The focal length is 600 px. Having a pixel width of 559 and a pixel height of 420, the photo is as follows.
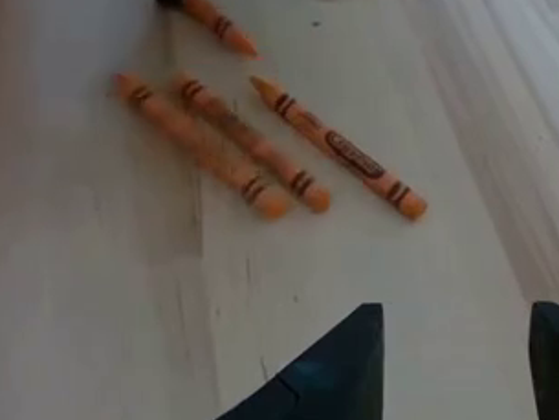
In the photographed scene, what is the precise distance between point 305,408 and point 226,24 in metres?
0.234

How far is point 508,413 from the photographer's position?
0.181 meters

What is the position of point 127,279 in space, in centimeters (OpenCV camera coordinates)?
(-4.7, 2.3, 20.4)

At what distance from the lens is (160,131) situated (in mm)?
244

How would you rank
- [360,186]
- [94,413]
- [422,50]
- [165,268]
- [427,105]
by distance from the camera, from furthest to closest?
[422,50], [427,105], [360,186], [165,268], [94,413]

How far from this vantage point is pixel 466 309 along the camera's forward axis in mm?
203

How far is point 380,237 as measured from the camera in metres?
0.219

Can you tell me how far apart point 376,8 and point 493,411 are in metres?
0.207

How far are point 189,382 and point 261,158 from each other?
0.090m

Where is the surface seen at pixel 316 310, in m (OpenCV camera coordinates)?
(0.013, 0.034, 0.200)

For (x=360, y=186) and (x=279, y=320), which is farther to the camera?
(x=360, y=186)

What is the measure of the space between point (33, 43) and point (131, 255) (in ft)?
0.369

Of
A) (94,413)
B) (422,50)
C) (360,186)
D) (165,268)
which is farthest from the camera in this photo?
(422,50)

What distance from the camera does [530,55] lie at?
291mm

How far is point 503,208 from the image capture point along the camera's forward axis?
23.1 cm

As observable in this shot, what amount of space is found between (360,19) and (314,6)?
0.023 metres

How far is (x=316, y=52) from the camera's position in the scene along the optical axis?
0.278 meters

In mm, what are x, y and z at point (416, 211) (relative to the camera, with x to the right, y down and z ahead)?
(53, 1, 224)

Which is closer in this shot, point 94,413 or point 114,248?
point 94,413

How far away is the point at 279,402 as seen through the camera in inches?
2.72

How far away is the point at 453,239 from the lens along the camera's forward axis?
0.221 meters

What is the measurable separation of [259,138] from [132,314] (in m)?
0.083

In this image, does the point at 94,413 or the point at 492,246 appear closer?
the point at 94,413
